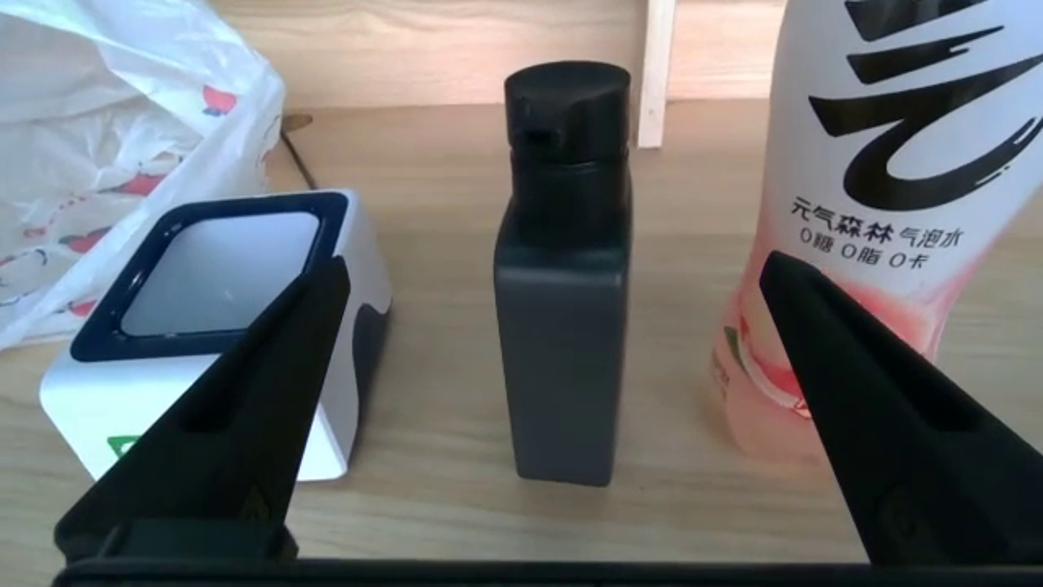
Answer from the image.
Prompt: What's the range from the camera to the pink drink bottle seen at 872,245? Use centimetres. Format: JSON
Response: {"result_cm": 13}

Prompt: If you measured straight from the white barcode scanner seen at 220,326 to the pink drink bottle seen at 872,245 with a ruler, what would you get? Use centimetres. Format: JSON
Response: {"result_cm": 21}

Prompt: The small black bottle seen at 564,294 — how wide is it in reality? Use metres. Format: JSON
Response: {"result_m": 0.03}

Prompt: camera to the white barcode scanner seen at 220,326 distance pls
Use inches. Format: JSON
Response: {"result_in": 8}

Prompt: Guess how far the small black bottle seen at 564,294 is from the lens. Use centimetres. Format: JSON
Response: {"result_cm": 13}

